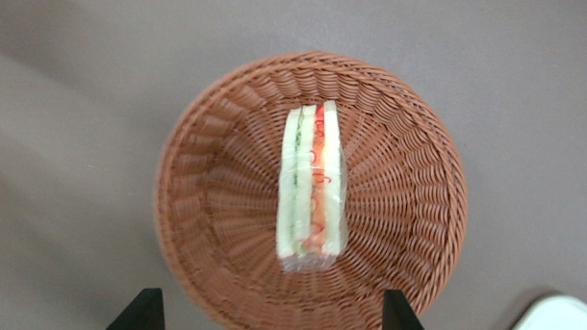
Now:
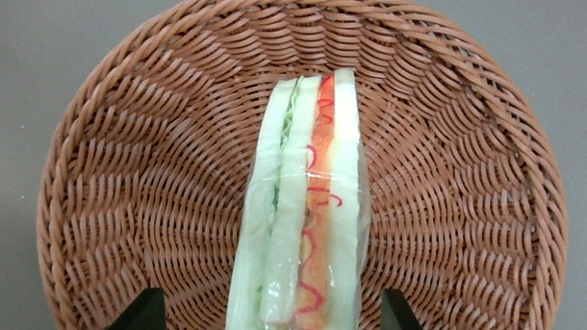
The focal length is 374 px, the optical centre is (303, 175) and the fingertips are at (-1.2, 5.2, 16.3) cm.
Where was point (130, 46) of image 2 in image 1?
[203, 99]
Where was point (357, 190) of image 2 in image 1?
[339, 173]
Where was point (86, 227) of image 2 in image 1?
[180, 208]
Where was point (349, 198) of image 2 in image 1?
[335, 178]
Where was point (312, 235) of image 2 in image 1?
[316, 198]
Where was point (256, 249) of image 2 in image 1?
[288, 207]
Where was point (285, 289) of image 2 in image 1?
[304, 224]
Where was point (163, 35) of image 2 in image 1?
[222, 92]
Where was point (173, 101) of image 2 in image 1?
[226, 126]
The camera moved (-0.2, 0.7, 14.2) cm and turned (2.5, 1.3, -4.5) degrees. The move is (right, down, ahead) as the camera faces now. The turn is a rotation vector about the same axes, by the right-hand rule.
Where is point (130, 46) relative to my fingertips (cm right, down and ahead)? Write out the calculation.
Match in image 1: (203, 99)
Lens distortion: small
With the camera's turn undone = (203, 99) rotated by (-2.5, -1.3, 4.5) degrees = (200, 108)
Shift in x = 200 - 130 = 70 px
Pixels from centre = 200 - 303 = -103 px
Depth = (focal length × move right - pixels from centre × move ahead) / shift = (374 × (-0.2) - (-103) × 14.2) / 70 = (-74.8 - (-1462.6)) / 70 = 1387.8 / 70 = 19.8 cm
Right of the camera = (x - centre x) × depth / focal length = (130 - 303) × 19.8 / 374 = -9.2 cm
Down from the camera = (y - centre y) × depth / focal length = (46 - 175) × 19.8 / 374 = -6.8 cm
From the fingertips = (right, down, depth) - fingertips = (-9.2, -6.8, 19.8) - (-1.2, 5.2, 16.3) = (-8.0, -12.0, 3.5) cm
Is that point where the fingertips would close? no
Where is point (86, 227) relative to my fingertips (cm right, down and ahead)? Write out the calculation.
Match in image 1: (180, 208)
Lens distortion: small
With the camera's turn undone = (180, 208) rotated by (-2.5, -1.3, 4.5) degrees = (167, 215)
Shift in x = 167 - 86 = 81 px
Pixels from centre = 167 - 303 = -136 px
Depth = (focal length × move right - pixels from centre × move ahead) / shift = (374 × (-0.2) - (-136) × 14.2) / 81 = (-74.8 - (-1931.2)) / 81 = 1856.4 / 81 = 22.9 cm
Right of the camera ≈ -13.4 cm
Down from the camera ≈ 3.2 cm
From the fingertips = (right, down, depth) - fingertips = (-13.4, 3.2, 22.9) - (-1.2, 5.2, 16.3) = (-12.2, -2.0, 6.6) cm
Is that point where the fingertips would close? no
